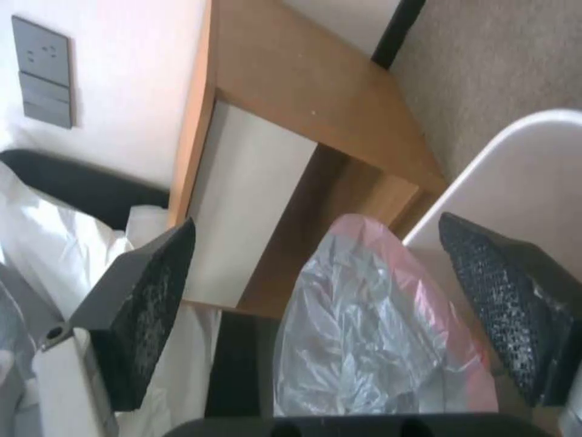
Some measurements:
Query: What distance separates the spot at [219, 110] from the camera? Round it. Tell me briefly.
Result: About 37 centimeters from the camera.
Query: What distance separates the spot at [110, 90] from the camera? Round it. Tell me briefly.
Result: About 67 centimeters from the camera.
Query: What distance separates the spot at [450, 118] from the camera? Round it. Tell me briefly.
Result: About 56 centimeters from the camera.
